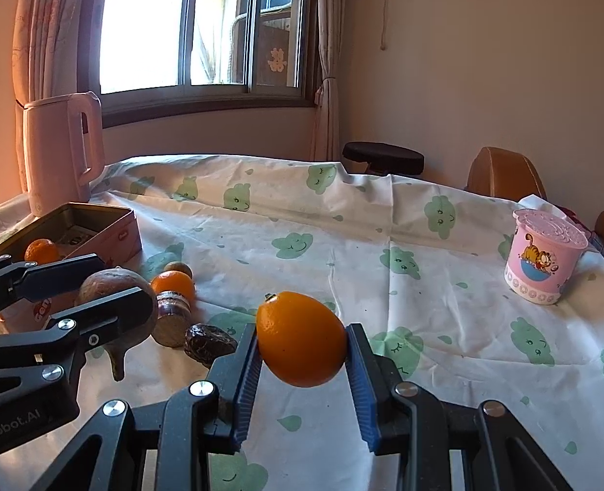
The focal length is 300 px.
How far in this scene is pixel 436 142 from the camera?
2.132 m

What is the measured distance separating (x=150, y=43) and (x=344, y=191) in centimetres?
142.4

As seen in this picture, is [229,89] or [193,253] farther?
[229,89]

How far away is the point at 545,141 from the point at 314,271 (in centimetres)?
240.7

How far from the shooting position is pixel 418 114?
212.5 centimetres

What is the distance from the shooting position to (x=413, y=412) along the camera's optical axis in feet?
0.213

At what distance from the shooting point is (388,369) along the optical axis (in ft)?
0.289

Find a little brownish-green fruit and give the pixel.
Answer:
(179, 267)

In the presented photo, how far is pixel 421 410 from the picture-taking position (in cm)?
6.5

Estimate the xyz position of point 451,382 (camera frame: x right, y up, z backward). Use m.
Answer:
(0.107, -0.096, -0.177)

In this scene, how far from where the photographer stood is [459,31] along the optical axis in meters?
1.633

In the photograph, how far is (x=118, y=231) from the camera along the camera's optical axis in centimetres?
27.1

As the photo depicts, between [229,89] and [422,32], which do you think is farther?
[422,32]

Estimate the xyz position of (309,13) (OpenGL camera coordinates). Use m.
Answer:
(0.059, 1.832, -1.834)

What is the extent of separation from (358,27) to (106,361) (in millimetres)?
2790

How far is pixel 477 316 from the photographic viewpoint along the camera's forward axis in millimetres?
241

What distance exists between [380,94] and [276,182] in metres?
2.261

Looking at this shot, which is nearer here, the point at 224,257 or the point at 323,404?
the point at 323,404
